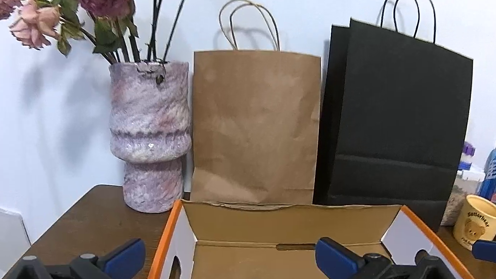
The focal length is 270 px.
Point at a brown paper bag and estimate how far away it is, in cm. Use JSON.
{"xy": [255, 102], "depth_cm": 40.1}
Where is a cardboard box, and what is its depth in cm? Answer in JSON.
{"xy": [261, 247], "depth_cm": 36.2}
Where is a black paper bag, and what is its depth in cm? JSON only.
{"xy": [398, 92], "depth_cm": 32.7}
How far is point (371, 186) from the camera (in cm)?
37.9
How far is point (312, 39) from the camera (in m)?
0.41
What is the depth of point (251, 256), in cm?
34.4
